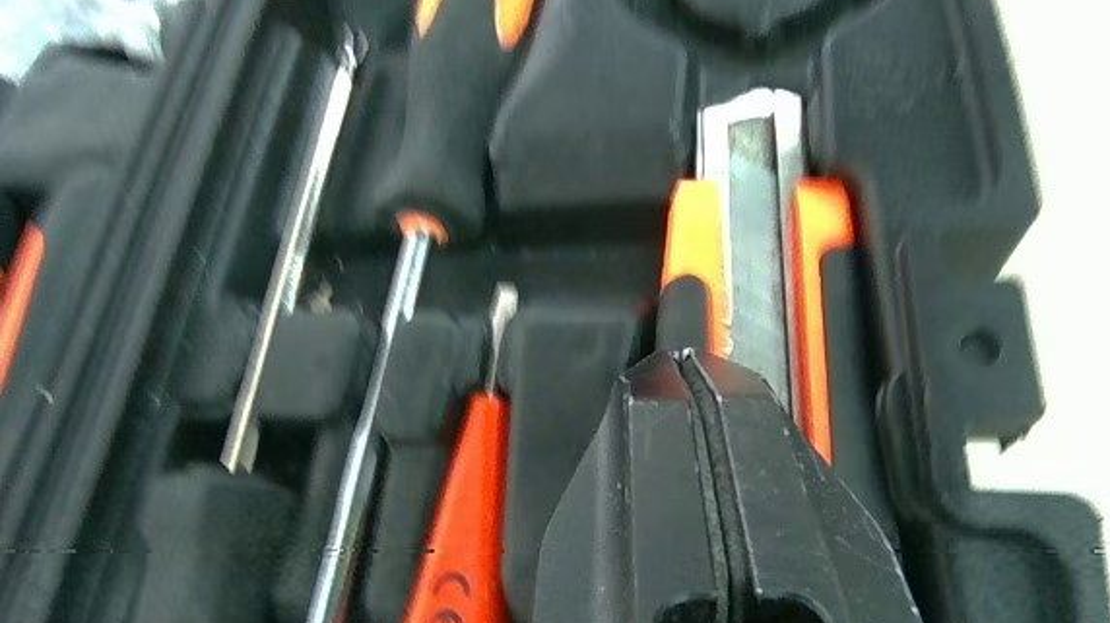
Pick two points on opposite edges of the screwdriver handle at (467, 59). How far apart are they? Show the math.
Physical size ≈ 2.1 cm
Endpoints: (410, 46), (510, 69)
Apparent size = √((510 - 410)² + (69 - 46)²) = 103 px
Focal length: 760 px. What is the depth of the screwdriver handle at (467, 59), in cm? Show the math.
Depth = focal length · physical size / apparent size = 760 · 2.1 / 103 = 15.5 cm
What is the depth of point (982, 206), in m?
0.11
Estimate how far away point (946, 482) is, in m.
0.10
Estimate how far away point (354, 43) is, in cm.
16.3
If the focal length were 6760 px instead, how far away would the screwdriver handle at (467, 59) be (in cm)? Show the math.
Depth = focal length · physical size / apparent size = 6760 · 2.1 / 103 = 137.8 cm
